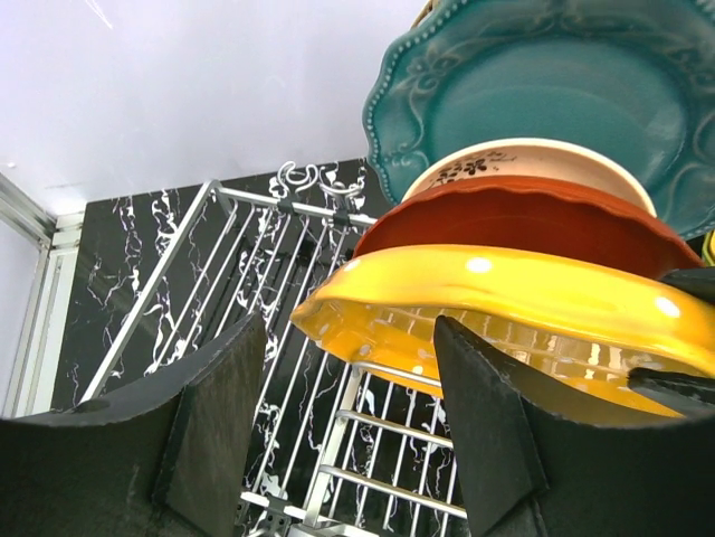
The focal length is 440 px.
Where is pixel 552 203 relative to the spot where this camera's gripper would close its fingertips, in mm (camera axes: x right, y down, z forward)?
(75, -46, 15)

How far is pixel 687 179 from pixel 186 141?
514 mm

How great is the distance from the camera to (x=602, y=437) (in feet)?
0.168

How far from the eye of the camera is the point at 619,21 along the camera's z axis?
0.575 feet

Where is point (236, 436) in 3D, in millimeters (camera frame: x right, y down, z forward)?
(-31, 42, 110)

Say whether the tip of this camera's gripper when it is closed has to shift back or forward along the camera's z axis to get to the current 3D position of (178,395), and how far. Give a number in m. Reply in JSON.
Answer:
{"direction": "back", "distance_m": 0.070}

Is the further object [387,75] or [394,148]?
[394,148]

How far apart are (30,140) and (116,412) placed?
58.2cm

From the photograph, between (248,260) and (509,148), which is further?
(248,260)

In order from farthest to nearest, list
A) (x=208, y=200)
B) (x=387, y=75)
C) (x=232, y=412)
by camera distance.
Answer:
(x=208, y=200), (x=387, y=75), (x=232, y=412)

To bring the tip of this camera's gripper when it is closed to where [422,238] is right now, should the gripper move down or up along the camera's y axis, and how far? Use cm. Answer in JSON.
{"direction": "up", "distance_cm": 3.5}

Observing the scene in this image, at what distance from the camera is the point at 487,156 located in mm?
237

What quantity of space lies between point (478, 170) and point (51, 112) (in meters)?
0.481

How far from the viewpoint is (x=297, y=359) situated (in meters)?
0.483

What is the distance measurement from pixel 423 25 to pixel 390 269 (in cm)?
12.4

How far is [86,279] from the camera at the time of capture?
1.789 ft

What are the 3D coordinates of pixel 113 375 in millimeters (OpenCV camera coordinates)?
(-275, 115, 483)

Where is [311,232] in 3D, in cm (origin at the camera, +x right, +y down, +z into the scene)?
(-6.2, -5.2, 56.3)

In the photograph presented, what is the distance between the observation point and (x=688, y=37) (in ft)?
0.564

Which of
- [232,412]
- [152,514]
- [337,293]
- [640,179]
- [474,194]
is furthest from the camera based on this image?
[640,179]

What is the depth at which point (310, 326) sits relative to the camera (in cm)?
21.5

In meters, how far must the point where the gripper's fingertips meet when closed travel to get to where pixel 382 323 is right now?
0.076

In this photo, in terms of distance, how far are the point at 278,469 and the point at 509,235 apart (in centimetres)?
35.2

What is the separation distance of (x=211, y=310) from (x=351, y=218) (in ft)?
0.650

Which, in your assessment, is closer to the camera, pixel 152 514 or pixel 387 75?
pixel 152 514

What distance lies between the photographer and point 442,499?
0.408 metres

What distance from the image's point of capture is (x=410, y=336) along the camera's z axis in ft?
0.738
